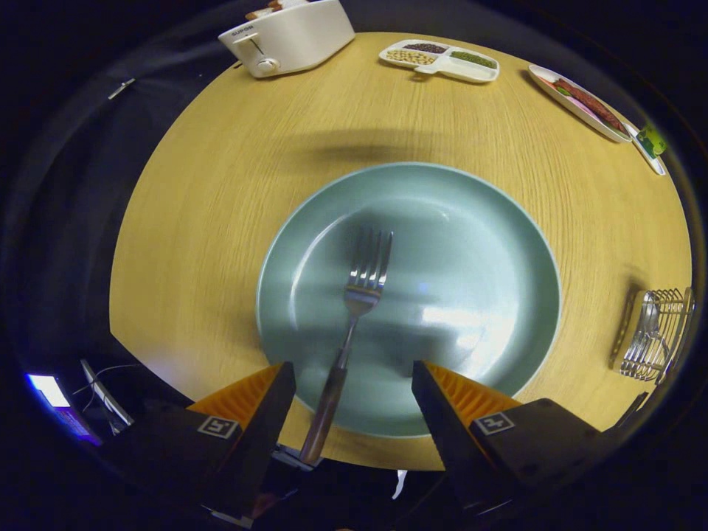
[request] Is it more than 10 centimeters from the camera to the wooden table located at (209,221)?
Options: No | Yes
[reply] Yes
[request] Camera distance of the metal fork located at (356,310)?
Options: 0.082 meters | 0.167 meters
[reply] 0.167 meters
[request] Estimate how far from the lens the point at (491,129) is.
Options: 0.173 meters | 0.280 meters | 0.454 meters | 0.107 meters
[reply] 0.173 meters
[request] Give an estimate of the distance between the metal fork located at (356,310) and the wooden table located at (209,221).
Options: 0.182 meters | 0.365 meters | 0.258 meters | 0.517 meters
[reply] 0.182 meters
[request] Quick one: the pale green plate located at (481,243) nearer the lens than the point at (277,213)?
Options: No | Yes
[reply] Yes
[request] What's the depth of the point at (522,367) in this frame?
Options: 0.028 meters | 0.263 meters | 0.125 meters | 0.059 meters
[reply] 0.125 meters
